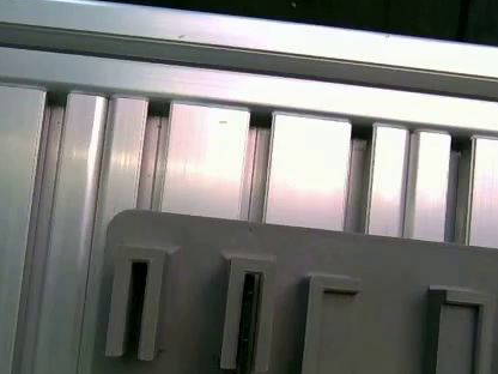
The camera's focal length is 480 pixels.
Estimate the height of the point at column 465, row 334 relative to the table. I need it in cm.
1.6 centimetres.
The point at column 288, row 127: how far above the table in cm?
0.0 centimetres.
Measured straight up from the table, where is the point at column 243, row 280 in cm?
1.8 centimetres.
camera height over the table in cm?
17.9 centimetres.
